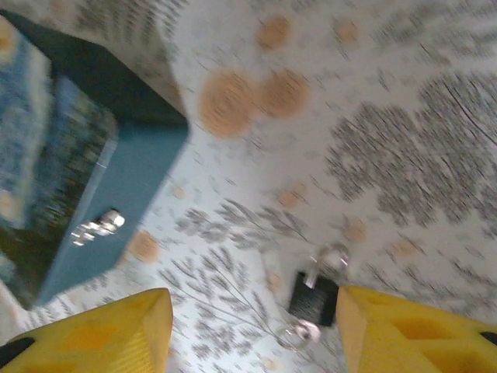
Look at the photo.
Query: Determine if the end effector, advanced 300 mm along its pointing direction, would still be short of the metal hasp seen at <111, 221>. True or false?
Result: false
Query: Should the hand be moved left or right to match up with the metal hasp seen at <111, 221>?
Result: left
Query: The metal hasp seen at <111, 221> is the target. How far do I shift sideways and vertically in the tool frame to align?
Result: 100 mm left, 42 mm down
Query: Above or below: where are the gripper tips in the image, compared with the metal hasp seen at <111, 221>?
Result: below
